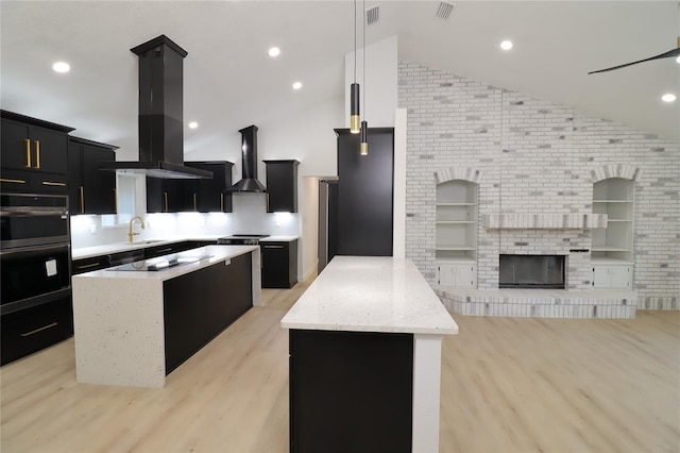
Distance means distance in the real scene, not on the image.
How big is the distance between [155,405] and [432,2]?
4682 millimetres

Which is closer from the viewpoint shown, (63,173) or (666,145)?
(63,173)

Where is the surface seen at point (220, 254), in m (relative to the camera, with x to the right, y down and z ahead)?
(-1.43, 0.34, 4.09)

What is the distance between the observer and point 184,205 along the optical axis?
20.9 feet

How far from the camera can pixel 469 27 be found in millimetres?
4055

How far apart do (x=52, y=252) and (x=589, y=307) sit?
657cm

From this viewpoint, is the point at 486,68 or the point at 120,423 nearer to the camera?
the point at 120,423

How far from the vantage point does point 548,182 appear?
5195 millimetres

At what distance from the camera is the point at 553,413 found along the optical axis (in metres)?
2.48

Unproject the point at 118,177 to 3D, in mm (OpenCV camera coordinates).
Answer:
(-3654, -815, 5637)

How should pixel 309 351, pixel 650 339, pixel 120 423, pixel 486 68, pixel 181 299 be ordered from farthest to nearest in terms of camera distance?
pixel 486 68, pixel 650 339, pixel 181 299, pixel 120 423, pixel 309 351

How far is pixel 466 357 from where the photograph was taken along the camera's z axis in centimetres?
345

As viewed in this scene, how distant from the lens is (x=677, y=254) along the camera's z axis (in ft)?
16.9

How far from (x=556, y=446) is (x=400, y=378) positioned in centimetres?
128

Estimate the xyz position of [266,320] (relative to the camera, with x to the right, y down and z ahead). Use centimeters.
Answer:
(-96, 122, 444)

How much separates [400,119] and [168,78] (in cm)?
233

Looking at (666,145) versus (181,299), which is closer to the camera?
(181,299)

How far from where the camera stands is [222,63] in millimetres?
3965

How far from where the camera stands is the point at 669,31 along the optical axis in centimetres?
323

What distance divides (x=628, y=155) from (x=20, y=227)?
7600mm

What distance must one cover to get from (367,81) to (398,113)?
179 centimetres

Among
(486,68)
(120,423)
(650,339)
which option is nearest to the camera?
(120,423)

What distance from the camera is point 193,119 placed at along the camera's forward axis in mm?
5297
